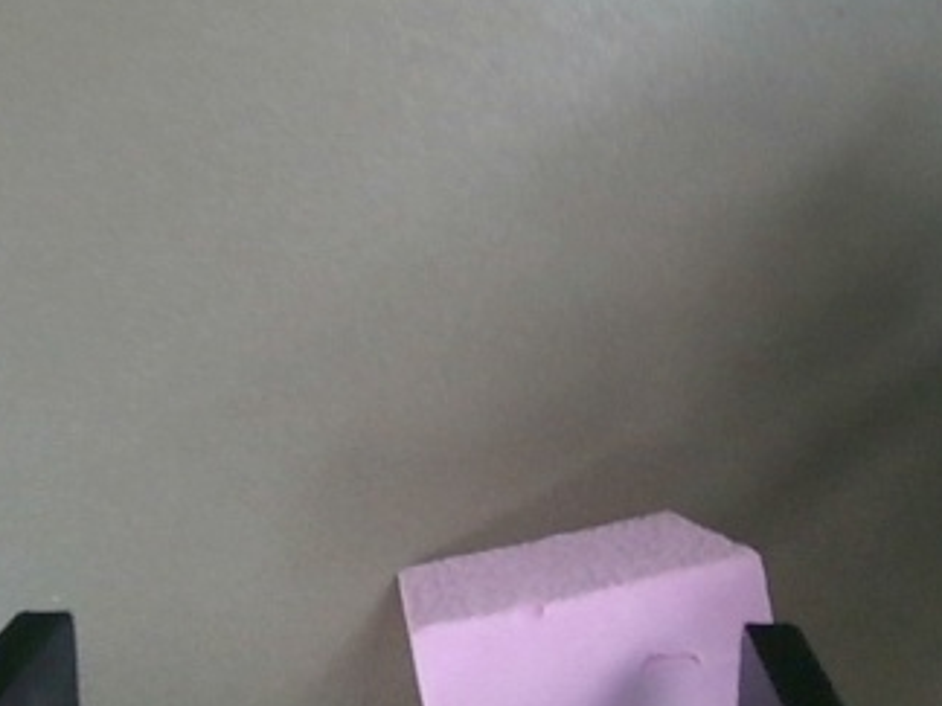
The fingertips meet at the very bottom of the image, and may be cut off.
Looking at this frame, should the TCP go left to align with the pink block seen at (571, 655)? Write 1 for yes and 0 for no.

0

